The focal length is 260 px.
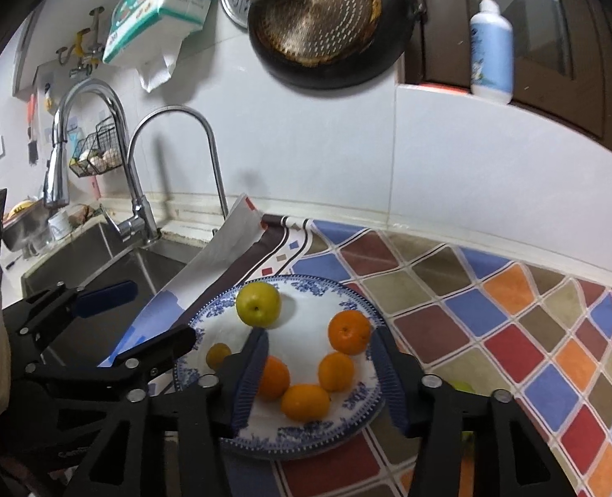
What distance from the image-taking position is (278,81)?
1.042ft

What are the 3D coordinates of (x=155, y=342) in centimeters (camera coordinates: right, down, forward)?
(-7.6, 4.6, 10.6)

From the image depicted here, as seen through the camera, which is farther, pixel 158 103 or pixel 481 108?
pixel 158 103

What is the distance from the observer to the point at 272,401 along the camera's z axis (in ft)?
0.605

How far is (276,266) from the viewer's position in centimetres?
36.3

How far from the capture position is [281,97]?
1.082ft

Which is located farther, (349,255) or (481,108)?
(349,255)

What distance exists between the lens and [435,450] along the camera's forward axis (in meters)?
0.042

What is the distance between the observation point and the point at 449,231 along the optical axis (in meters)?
0.319

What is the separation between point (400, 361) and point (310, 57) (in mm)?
322

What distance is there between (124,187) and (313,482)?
88.7 centimetres

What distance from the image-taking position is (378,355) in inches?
4.02

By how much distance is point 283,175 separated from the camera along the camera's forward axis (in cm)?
40.0

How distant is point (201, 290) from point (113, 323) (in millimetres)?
168

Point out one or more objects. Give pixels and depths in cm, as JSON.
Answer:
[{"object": "plate", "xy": [357, 413], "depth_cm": 16.6}, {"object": "apple", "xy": [258, 303], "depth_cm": 24.4}, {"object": "patterned mat", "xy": [502, 330], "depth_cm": 22.3}, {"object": "sink", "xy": [108, 260], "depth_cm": 46.5}]

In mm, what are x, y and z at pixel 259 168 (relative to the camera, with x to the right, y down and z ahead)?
(-79, -136, 412)

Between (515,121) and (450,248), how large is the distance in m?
0.199

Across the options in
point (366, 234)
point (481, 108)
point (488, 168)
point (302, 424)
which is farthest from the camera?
point (366, 234)
